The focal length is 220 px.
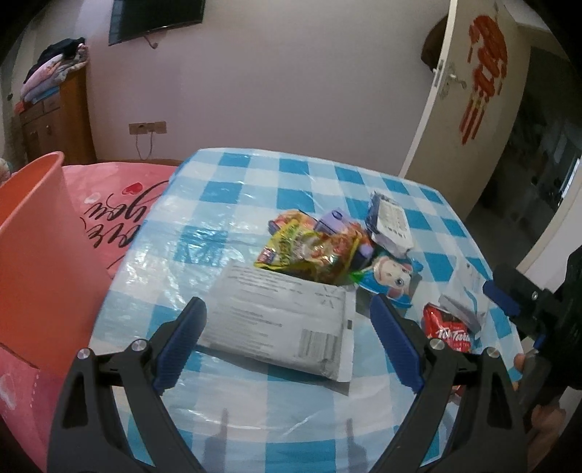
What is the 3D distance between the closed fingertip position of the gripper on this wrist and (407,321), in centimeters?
7.1

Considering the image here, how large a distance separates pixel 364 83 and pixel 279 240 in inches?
51.35

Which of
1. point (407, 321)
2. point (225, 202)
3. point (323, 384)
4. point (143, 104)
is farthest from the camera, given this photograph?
point (143, 104)

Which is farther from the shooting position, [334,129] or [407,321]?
[334,129]

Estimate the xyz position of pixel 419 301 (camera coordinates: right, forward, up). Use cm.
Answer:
(16.4, 23.5, -7.8)

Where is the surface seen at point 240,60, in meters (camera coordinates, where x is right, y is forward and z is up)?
(-0.270, 0.965, 1.019)

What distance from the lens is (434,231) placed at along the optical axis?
13.66 inches

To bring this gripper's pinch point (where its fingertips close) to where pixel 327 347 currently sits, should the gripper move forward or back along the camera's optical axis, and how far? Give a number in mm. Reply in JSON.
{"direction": "forward", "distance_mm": 36}

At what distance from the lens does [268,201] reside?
1.057 ft

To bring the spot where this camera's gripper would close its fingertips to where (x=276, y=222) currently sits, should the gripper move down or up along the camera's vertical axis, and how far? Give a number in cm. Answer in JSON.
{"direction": "up", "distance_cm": 5.4}

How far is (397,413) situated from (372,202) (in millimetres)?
267

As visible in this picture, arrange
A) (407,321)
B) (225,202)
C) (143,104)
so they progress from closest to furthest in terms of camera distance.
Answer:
(407,321) < (225,202) < (143,104)

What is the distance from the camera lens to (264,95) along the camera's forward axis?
3.704 ft

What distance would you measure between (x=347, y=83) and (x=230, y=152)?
3.523 ft

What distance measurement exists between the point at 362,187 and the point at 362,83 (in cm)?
108.0

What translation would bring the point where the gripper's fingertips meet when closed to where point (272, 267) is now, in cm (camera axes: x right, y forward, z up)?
(-1.6, 9.6, 0.5)

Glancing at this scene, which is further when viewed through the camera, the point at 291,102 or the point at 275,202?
the point at 291,102

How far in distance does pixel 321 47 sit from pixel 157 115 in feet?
3.730

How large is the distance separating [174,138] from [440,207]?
1573mm

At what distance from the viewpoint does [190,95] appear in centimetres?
110.0

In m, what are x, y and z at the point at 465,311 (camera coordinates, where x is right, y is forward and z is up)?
(0.223, 0.203, -0.092)

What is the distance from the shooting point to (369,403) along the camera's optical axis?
0.147m

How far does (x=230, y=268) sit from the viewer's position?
0.216 m

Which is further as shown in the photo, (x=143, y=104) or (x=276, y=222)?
(x=143, y=104)

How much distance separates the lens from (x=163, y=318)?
17.5cm

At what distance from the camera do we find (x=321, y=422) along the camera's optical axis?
0.439 feet

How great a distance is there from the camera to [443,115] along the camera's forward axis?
78.5cm
